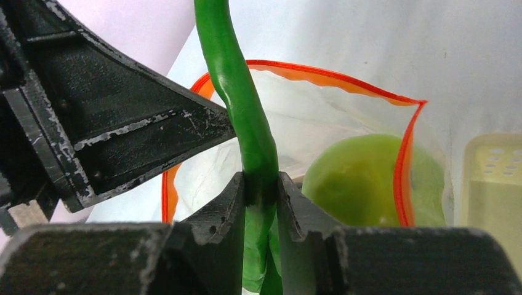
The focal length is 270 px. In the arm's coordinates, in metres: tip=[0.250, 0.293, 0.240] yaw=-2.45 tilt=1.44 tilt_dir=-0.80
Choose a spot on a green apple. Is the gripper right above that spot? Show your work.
Green apple: pixel (369, 178)
Where the gripper would land: (360, 244)
Offset right in the picture ≈ 0.049 m
Offset up in the picture ≈ 0.007 m
Picture right, in the arm's axes = (cos(yaw), sin(yaw)) = (cos(-2.45), sin(-2.45)) = (-0.770, -0.638)
Picture up, in the arm's axes = (-sin(yaw), cos(yaw)) = (0.638, -0.770)
Move = offset right * picture right + offset up * picture up = 0.049 * (-0.770, -0.638) + 0.007 * (0.638, -0.770) = (-0.033, -0.037) m
New position = tip + move = (0.250, 0.293) + (-0.033, -0.037) = (0.217, 0.256) m
Distance to move = sqrt((-0.033)^2 + (-0.037)^2) = 0.050 m
Lined up (within 0.02 m)? 0.050 >= 0.02, so no
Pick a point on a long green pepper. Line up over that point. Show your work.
Long green pepper: pixel (243, 104)
Where the gripper would land: (360, 244)
Offset right in the picture ≈ 0.022 m (as if seen from straight overhead; perspective puts the point's pixel left of the landing spot)
Offset up in the picture ≈ 0.009 m
Picture right, in the arm's axes = (cos(yaw), sin(yaw)) = (cos(-2.45), sin(-2.45)) = (-0.770, -0.638)
Picture up, in the arm's axes = (-sin(yaw), cos(yaw)) = (0.638, -0.770)
Move = offset right * picture right + offset up * picture up = 0.022 * (-0.770, -0.638) + 0.009 * (0.638, -0.770) = (-0.011, -0.021) m
New position = tip + move = (0.250, 0.293) + (-0.011, -0.021) = (0.239, 0.272) m
Distance to move = sqrt((-0.011)^2 + (-0.021)^2) = 0.024 m
Lined up already (within 0.02 m)? 0.024 >= 0.02, so no
